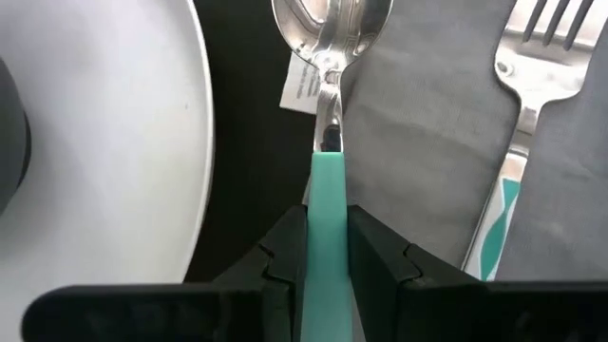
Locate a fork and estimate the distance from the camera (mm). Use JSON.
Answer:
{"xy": [518, 85], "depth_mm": 112}

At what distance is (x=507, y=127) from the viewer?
4.55 inches

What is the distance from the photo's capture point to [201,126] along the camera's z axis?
0.129 m

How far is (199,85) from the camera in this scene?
0.420 ft

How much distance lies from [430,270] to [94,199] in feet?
0.476

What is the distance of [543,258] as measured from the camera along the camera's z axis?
112mm

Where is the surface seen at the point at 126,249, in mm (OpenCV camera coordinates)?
(-77, 35, 136)

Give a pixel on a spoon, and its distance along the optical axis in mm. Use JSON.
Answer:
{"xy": [331, 57], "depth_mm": 110}

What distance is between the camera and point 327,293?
9.3 cm

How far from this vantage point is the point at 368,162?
12.3 centimetres

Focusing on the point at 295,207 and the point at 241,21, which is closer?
the point at 295,207

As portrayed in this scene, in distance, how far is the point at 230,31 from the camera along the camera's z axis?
0.139m

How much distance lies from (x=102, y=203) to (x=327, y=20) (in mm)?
125

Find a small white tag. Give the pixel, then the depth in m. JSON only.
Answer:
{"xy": [303, 85], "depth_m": 0.130}

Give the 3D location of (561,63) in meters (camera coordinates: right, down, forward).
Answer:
(0.094, -0.038, 0.110)

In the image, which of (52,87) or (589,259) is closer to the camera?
(589,259)

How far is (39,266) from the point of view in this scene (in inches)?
5.77

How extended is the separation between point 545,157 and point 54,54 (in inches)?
8.56

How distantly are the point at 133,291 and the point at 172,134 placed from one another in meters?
0.107
